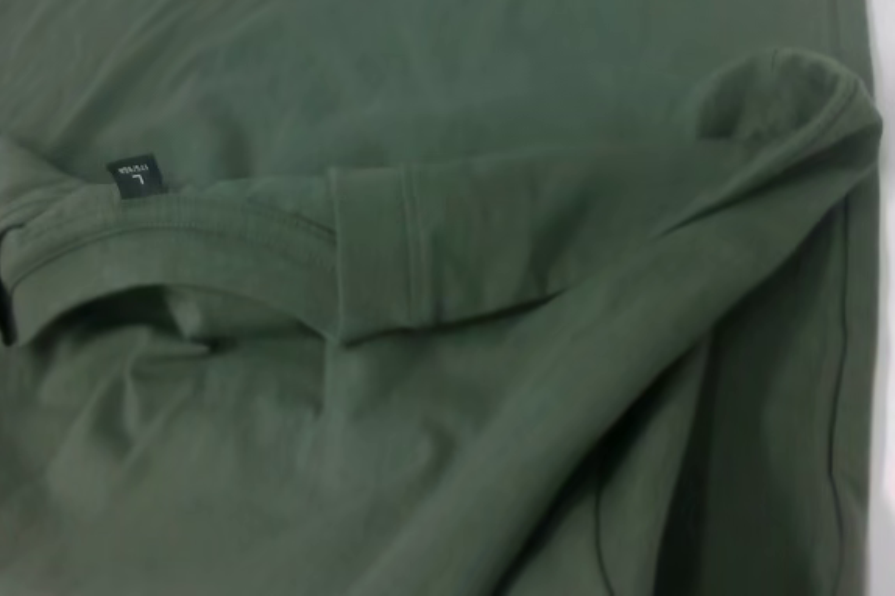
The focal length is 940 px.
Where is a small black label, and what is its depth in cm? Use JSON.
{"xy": [139, 170], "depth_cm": 41.5}
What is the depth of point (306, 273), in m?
0.327
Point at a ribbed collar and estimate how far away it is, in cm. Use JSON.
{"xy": [133, 239], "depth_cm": 38.9}
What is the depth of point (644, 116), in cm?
30.6
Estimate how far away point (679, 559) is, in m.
0.219
